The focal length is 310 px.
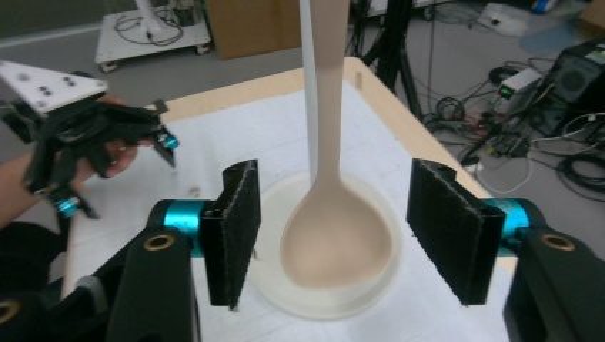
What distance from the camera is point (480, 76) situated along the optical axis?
171.5cm

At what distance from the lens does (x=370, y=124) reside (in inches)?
21.51

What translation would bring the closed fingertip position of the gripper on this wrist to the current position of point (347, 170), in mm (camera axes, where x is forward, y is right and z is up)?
(369, 61, 7)

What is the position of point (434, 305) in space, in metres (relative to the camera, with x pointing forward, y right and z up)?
(0.347, 0.149, -0.152)

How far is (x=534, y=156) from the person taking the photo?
4.406 feet

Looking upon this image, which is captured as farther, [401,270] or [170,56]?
[170,56]

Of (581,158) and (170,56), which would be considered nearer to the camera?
(581,158)

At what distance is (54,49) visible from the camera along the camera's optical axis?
208.6 centimetres

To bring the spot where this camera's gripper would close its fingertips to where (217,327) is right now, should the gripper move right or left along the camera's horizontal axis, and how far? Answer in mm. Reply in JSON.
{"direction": "left", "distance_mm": 102}

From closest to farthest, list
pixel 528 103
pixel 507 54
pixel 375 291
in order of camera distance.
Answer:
pixel 375 291
pixel 528 103
pixel 507 54

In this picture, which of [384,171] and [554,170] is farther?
[554,170]

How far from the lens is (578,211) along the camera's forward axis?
116.3cm

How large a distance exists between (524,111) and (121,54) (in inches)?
84.97

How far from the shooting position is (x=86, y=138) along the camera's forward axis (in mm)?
337

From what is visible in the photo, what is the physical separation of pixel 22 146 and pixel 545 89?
245.0 cm

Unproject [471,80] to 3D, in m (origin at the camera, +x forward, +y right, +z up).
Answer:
(1.694, 0.931, 0.496)

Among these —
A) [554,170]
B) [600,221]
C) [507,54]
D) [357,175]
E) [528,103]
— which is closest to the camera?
[357,175]

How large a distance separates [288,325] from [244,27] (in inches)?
70.02

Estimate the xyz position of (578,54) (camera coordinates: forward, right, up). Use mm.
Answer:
(1176, 1055, 442)

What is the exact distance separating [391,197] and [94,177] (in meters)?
0.462

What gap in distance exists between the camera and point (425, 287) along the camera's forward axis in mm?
361

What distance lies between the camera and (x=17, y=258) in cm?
41.8

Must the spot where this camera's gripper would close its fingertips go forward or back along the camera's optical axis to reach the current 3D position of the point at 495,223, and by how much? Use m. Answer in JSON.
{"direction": "back", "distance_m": 0.045}

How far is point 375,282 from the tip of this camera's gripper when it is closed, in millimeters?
280

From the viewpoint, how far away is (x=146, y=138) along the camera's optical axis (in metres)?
0.369

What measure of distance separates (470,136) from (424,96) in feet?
1.088

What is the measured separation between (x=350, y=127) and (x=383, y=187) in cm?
13.7
